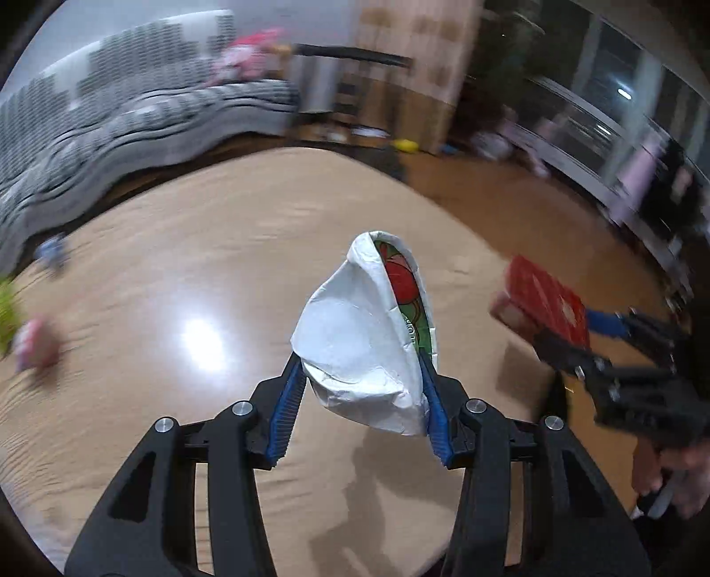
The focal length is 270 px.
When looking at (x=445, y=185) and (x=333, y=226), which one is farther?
(x=445, y=185)

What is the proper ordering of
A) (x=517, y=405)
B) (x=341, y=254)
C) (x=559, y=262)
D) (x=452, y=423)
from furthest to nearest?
(x=559, y=262) > (x=341, y=254) > (x=517, y=405) > (x=452, y=423)

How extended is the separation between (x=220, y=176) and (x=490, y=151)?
89.05 inches

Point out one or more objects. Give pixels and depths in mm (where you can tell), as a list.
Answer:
- table [178,266]: 231 mm
- grey striped sofa [133,116]
- crushed paper cup [364,337]: 98 mm
- box [542,302]: 148 mm

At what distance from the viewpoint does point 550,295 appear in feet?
0.50

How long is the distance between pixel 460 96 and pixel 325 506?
243.0cm

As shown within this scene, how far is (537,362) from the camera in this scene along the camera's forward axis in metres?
0.22

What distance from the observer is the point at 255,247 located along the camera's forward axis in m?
0.26

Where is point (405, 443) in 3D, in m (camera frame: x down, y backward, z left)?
(0.106, -0.162, -0.034)

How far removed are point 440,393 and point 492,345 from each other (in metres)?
0.17

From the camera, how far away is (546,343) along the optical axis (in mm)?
139

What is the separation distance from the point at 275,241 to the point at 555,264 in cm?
136.1

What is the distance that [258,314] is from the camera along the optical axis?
21.3 cm

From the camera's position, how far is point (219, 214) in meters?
0.29

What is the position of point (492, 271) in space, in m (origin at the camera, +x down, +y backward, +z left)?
(-0.019, -0.291, -0.160)

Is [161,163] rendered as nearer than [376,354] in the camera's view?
No

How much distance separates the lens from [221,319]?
20.4cm

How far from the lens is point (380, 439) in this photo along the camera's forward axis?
163mm
